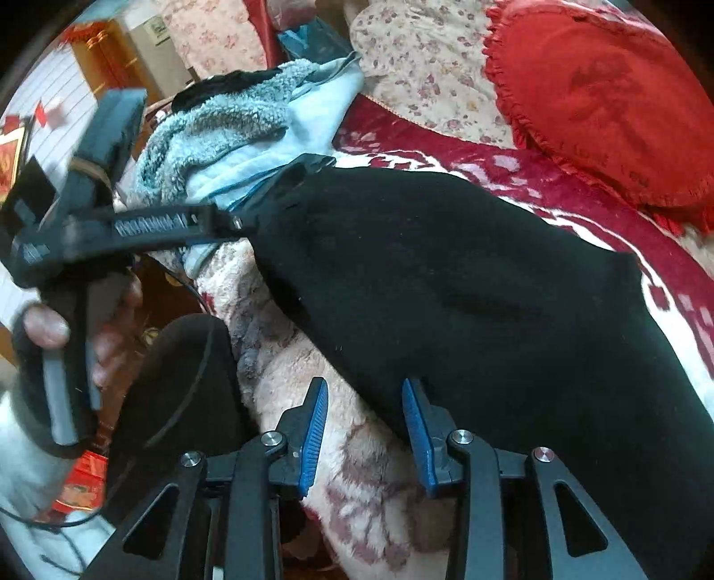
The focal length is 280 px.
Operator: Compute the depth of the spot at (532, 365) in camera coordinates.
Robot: It's about 10.1 centimeters away.
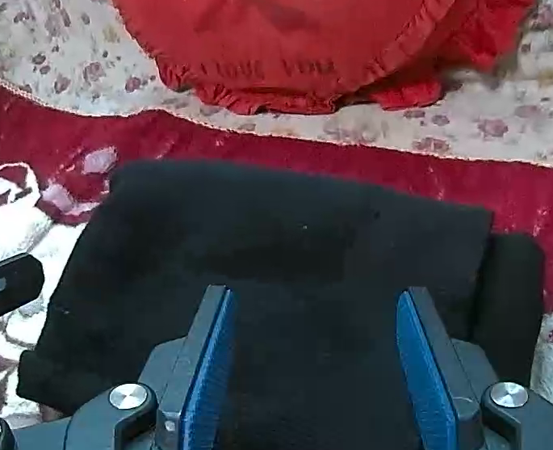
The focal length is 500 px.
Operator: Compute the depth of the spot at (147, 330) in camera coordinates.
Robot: It's about 20.9 centimeters away.
